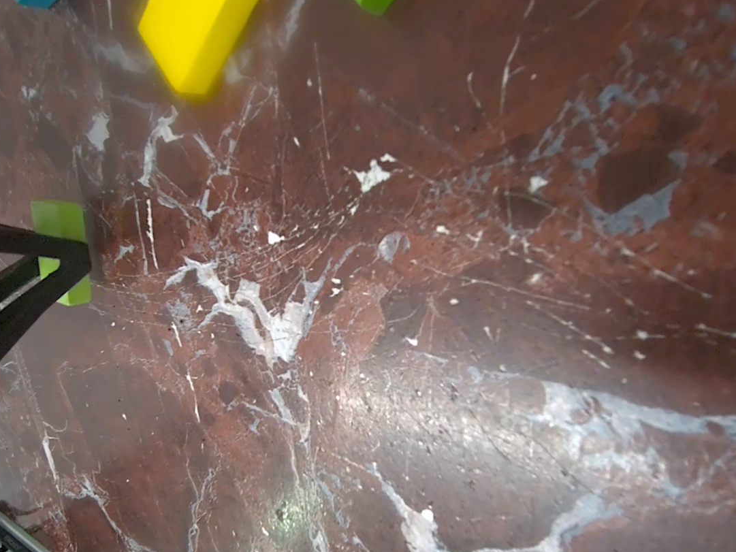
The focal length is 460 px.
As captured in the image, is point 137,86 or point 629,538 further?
point 137,86

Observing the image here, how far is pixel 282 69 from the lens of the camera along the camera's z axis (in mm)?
167

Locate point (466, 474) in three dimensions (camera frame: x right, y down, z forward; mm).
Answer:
(34, 67, 163)

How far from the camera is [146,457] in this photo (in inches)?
10.69

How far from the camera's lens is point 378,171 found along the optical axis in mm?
157

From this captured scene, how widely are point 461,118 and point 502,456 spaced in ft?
0.34

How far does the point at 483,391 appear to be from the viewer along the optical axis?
6.03 inches

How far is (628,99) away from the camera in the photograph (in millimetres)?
120

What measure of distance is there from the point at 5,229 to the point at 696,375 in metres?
0.26

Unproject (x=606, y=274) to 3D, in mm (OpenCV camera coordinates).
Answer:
(64, 0, 130)

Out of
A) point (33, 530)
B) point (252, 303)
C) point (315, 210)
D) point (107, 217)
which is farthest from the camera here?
point (33, 530)

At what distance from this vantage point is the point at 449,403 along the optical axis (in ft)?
0.53

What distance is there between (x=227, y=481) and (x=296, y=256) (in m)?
0.13

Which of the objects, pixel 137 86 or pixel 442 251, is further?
pixel 137 86

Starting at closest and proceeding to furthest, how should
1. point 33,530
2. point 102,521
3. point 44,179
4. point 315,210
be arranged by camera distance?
point 315,210 < point 44,179 < point 102,521 < point 33,530

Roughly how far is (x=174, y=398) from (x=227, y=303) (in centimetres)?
7.6

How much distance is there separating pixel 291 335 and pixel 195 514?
0.14 m

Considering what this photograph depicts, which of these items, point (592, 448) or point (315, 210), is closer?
point (592, 448)

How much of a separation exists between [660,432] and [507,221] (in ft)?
0.23

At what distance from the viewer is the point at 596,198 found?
127 mm

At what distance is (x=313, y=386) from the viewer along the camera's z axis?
0.623ft

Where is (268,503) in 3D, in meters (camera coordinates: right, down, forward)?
(-0.051, 0.107, 0.221)

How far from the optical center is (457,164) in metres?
0.14
